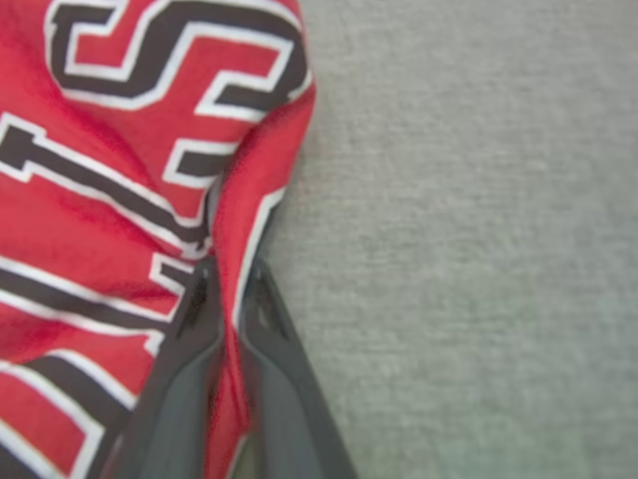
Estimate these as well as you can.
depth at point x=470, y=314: 9.7 cm
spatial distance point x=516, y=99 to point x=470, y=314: 6.5 cm
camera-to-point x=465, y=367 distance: 9.2 cm
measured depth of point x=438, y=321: 9.6 cm
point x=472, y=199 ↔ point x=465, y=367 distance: 3.9 cm
